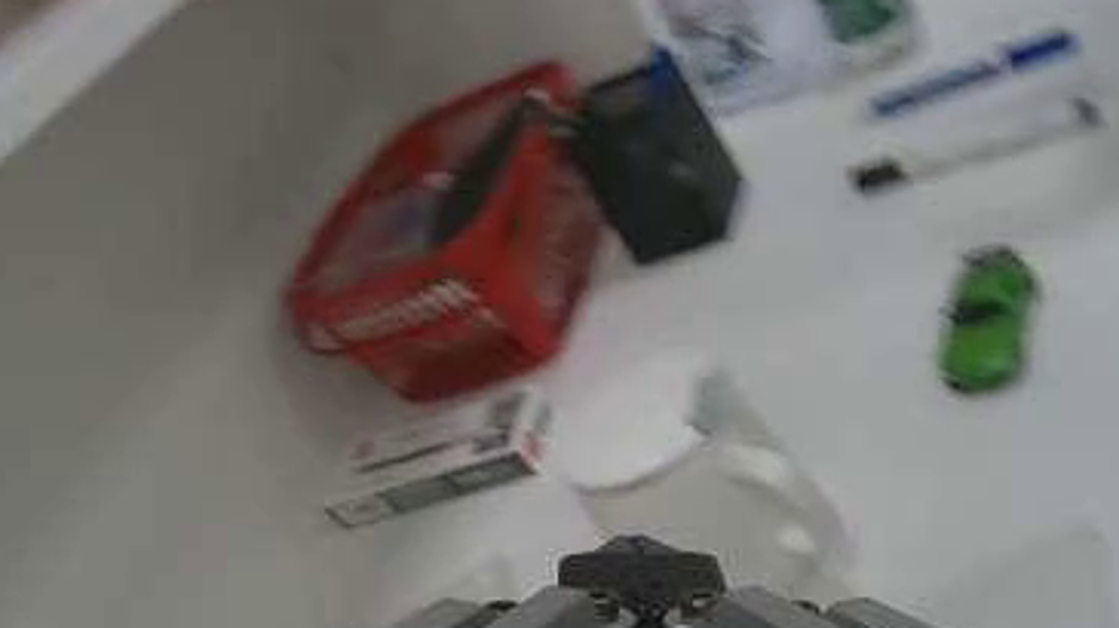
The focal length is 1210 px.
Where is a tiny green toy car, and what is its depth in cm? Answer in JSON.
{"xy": [985, 314], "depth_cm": 57.0}
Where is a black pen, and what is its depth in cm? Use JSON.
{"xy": [973, 148], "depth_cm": 71.2}
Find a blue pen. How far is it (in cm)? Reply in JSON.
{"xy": [979, 71], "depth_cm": 77.6}
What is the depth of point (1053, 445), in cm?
51.2
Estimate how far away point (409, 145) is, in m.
0.95
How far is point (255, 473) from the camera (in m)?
0.77
